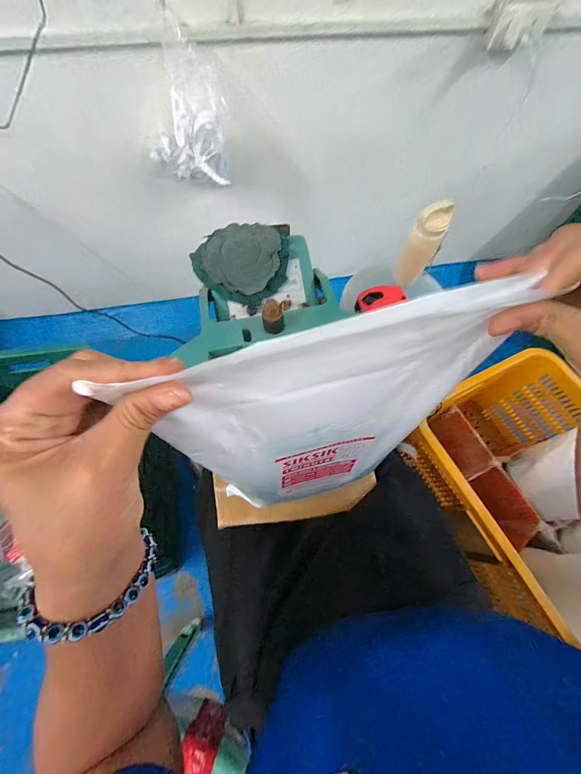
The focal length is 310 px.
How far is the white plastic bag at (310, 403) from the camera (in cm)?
24.3
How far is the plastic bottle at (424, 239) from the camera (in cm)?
68.6
